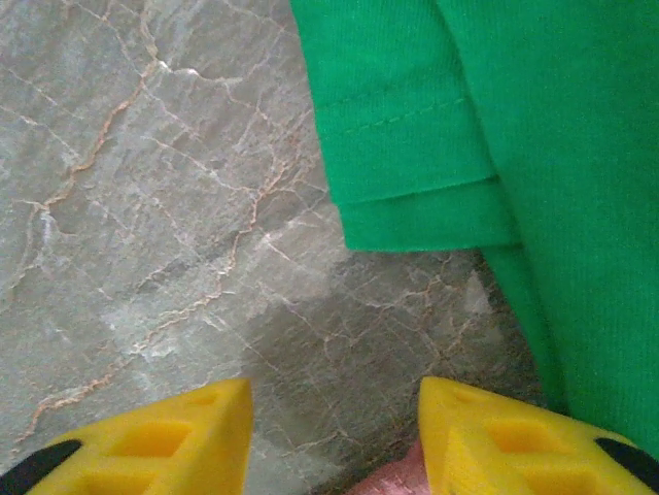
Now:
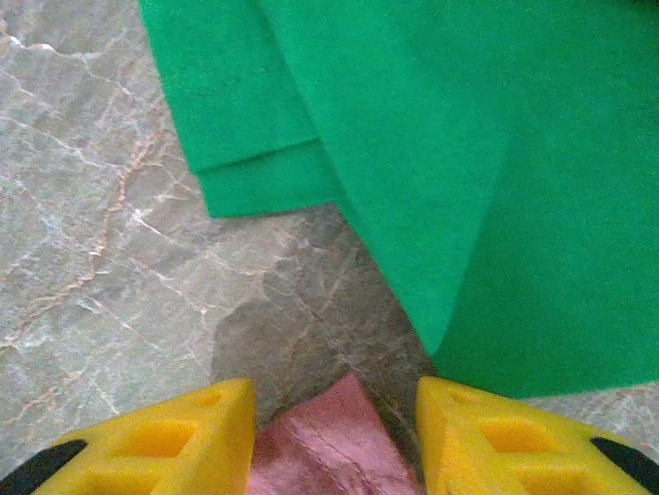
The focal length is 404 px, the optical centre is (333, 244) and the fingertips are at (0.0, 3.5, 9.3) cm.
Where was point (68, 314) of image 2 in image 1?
[194, 329]
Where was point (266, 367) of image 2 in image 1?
[386, 400]
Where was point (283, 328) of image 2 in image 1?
[407, 363]
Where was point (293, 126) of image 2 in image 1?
[464, 164]
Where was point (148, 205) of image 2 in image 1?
[278, 230]
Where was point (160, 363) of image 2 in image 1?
[279, 385]
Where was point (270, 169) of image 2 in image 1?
[423, 207]
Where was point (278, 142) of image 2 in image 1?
[439, 182]
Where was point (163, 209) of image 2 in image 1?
[293, 235]
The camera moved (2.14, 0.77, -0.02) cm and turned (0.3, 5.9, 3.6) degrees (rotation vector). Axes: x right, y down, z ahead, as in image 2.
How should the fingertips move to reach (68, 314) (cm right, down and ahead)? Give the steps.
Same point in image 1: (194, 329)
Lens distortion: small
Without the rotation = (194, 329) rotated by (-0.3, -5.9, -3.6) degrees = (151, 345)
Shift in x = 151 − 68 = 83 px
Pixels from centre = 151 − 333 = -182 px
Depth = (focal length × move right − pixels from centre × move ahead) ÷ shift = (404 × 2.14 − (-182) × (-0.02)) ÷ 83 = (864.56 − 3.64) ÷ 83 = 860.92 ÷ 83 = 10.4 cm
Right of the camera = (x − centre x) × depth ÷ focal length = (68 − 333) × 10.4 ÷ 404 = -6.8 cm
Down from the camera = (y − centre y) × depth ÷ focal length = (314 − 244) × 10.4 ÷ 404 = 1.8 cm
From the fingertips = (right, down, depth) − fingertips = (-6.8, 1.8, 10.4) − (0.0, 3.5, 9.3) = (-6.8, -1.7, 1.1) cm
Would the fingertips close on that exact spot? no
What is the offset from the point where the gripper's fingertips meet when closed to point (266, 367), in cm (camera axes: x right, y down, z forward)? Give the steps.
Same point in image 1: (386, 400)
Lens distortion: small
Without the rotation = (386, 400) rotated by (-0.3, -5.9, -3.6) degrees = (354, 399)
Shift in x = 354 − 266 = 88 px
Pixels from centre = 354 − 333 = 21 px
Depth = (focal length × move right − pixels from centre × move ahead) ÷ shift = (404 × 2.14 − 21 × (-0.02)) ÷ 88 = (864.56 − (-0.42)) ÷ 88 = 864.98 ÷ 88 = 9.8 cm
Right of the camera = (x − centre x) × depth ÷ focal length = (266 − 333) × 9.8 ÷ 404 = -1.6 cm
Down from the camera = (y − centre y) × depth ÷ focal length = (367 − 244) × 9.8 ÷ 404 = 3.0 cm
From the fingertips = (right, down, depth) − fingertips = (-1.6, 3.0, 9.8) − (0.0, 3.5, 9.3) = (-1.6, -0.5, 0.5) cm
Would the fingertips close on that exact spot? maybe
